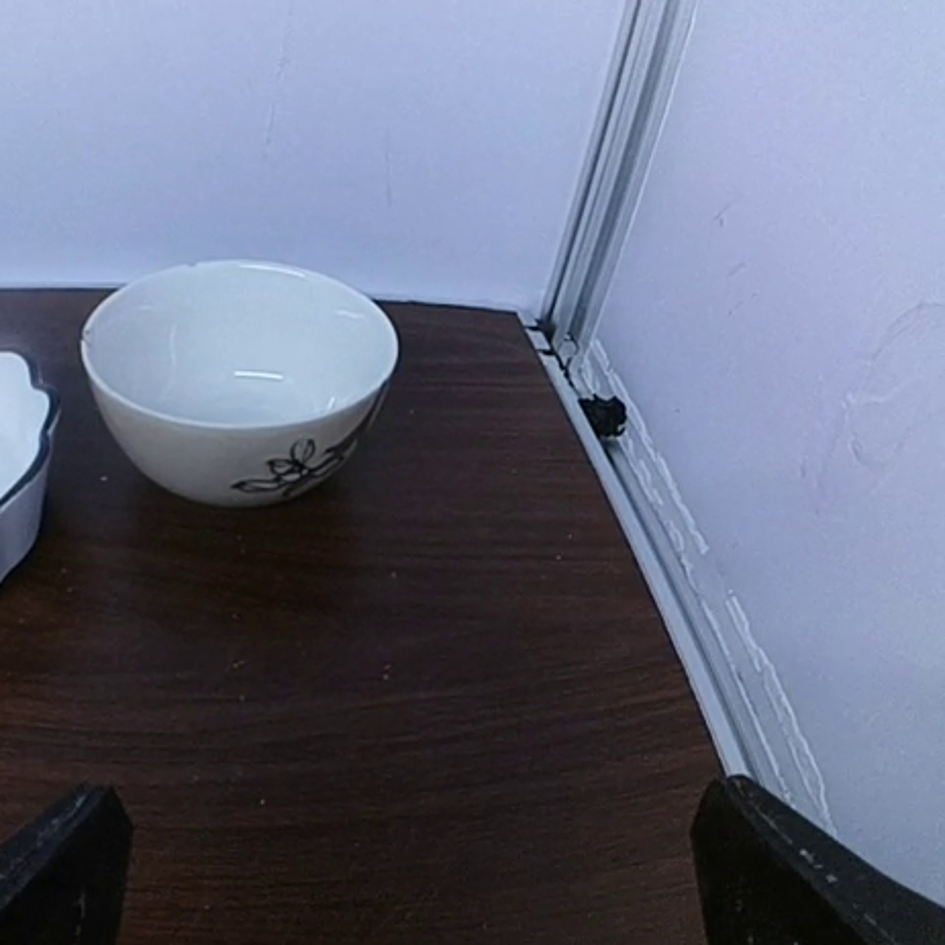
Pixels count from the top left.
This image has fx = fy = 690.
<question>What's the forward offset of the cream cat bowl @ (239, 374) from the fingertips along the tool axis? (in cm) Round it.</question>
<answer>about 22 centimetres</answer>
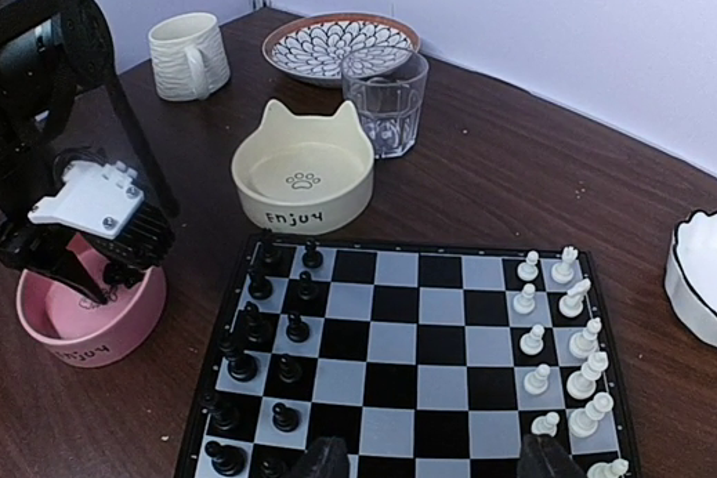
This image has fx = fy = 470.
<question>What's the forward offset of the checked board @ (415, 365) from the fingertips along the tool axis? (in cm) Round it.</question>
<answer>about 16 centimetres</answer>
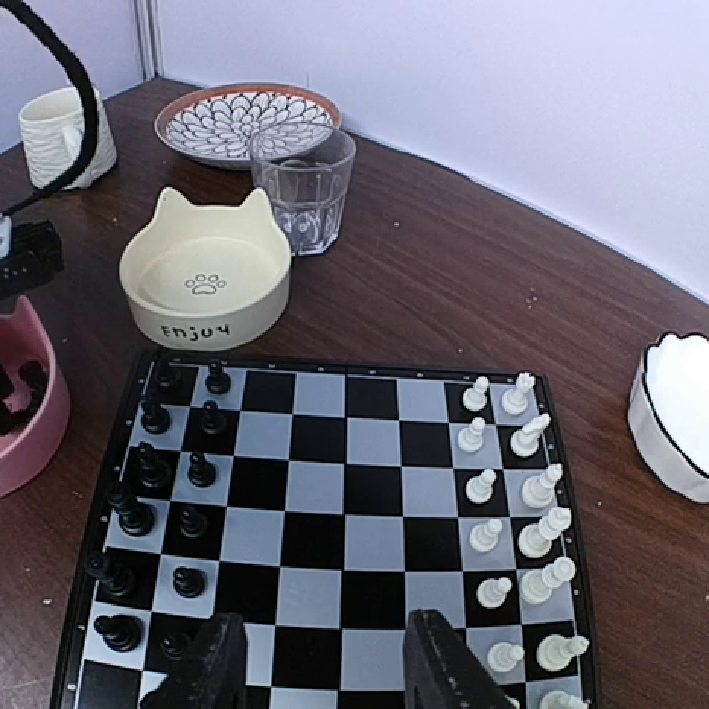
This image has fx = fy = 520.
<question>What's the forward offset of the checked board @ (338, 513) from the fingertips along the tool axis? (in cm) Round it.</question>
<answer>about 15 centimetres</answer>
